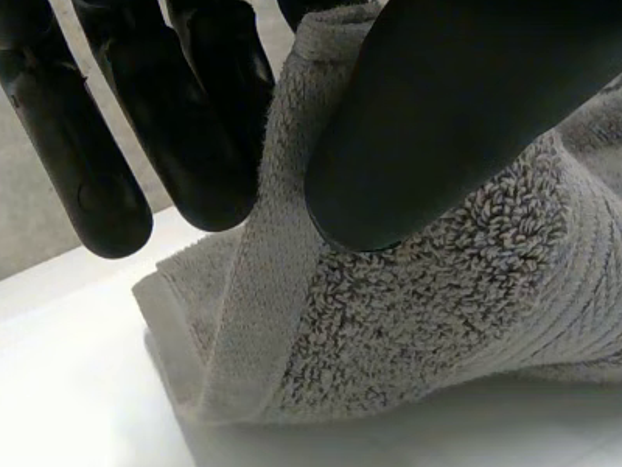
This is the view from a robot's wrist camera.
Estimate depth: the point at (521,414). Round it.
21 cm
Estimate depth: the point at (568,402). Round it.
21 cm
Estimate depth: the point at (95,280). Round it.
51 cm
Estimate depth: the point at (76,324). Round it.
43 cm
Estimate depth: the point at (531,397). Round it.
21 cm
